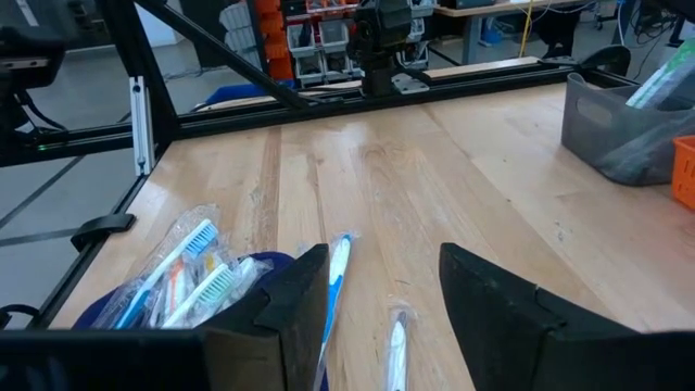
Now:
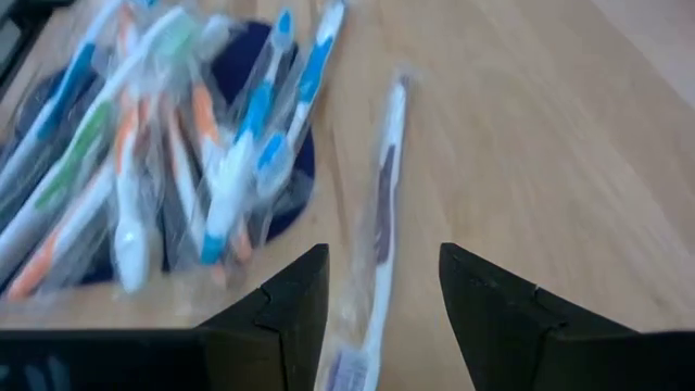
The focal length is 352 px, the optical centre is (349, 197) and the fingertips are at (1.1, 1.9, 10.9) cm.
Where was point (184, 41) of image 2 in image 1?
[223, 291]
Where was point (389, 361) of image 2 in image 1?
out of view
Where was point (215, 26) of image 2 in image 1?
[248, 270]
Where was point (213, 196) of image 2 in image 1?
out of view
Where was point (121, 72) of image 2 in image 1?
[169, 322]
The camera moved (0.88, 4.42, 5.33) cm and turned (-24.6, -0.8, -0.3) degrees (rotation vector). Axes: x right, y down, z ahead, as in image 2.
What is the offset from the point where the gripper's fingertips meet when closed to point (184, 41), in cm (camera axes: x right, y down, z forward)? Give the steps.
Same point in image 1: (223, 291)
Lens distortion: small
Corrected for the turn = (223, 291) rotated by (24.6, 0.8, 0.3) degrees = (231, 136)
Shift in y = 136 - 41 = 95 px
Pixels from centre = 136 - 197 = -61 px
Depth = (focal length · move down - pixels from centre · move ahead) / shift = (352 · 4.42 - (-61) · 5.33) / 95 = (1555.84 - (-325.13)) / 95 = 1880.97 / 95 = 19.8 cm
Right of the camera = (x - centre x) · depth / focal length = (184 - 349) · 19.8 / 352 = -9.3 cm
Down from the camera = (y - centre y) · depth / focal length = (41 - 197) · 19.8 / 352 = -8.8 cm
Offset = (right, down, depth) - fingertips = (-9.3, -8.8, 19.8) - (1.1, 1.9, 10.9) = (-10.4, -10.7, 8.9) cm
Between the fingers? no
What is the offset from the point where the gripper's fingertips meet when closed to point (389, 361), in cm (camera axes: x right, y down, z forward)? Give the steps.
Same point in image 1: out of view, so can't triangulate
Estimated depth ≈ 13.5 cm
Right of the camera = (x - centre x) · depth / focal length = (389 - 349) · 13.5 / 352 = 1.5 cm
Down from the camera = (y - centre y) · depth / focal length = (361 - 197) · 13.5 / 352 = 6.3 cm
Offset = (right, down, depth) - fingertips = (1.5, 6.3, 13.5) - (1.1, 1.9, 10.9) = (0.4, 4.4, 2.6) cm
Between the fingers? no
